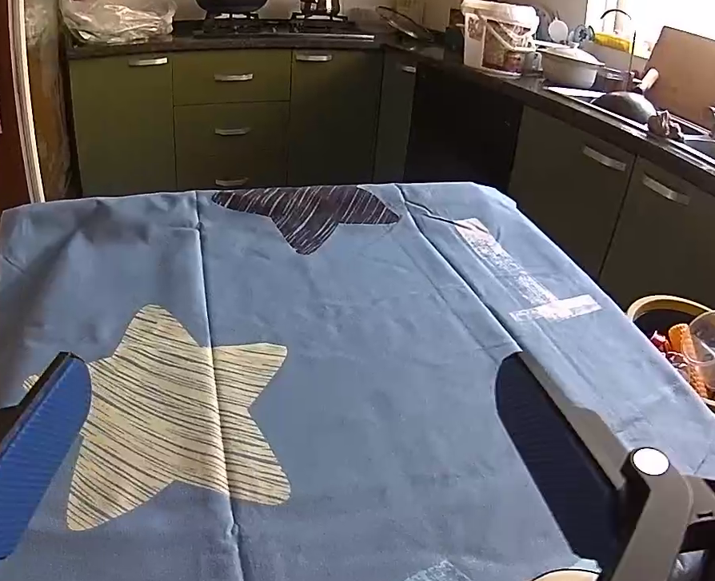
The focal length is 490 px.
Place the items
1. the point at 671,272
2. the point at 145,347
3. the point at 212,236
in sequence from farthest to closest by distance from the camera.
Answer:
the point at 671,272 → the point at 212,236 → the point at 145,347

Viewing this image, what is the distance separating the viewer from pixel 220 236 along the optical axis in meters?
0.534

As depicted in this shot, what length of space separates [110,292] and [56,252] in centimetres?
11.6

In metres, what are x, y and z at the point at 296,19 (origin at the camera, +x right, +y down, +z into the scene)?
(-0.250, -1.201, 1.941)

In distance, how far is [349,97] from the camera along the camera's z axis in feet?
6.327

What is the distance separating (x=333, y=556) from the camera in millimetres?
257

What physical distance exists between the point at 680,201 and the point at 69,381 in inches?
40.96

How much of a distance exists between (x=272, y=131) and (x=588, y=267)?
133.7cm

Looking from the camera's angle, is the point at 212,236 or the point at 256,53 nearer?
the point at 212,236

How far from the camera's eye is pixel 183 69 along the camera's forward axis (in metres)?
1.621

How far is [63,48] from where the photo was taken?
4.704 feet

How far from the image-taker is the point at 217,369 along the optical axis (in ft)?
1.224

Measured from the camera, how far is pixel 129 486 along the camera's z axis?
27.1 cm

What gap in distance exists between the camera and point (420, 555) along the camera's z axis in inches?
10.31

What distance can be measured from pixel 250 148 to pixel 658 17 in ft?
5.497

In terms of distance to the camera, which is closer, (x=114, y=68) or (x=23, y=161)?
(x=23, y=161)

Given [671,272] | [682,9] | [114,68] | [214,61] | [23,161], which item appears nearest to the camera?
[671,272]

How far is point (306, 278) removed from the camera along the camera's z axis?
49.2 centimetres

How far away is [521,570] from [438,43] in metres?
2.094

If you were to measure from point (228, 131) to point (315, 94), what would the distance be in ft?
1.264

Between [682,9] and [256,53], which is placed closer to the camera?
[682,9]

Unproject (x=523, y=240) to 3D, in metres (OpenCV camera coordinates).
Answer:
(0.212, -0.059, 0.599)

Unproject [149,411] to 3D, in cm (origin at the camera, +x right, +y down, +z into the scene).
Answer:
(-14.7, 9.1, 32.6)
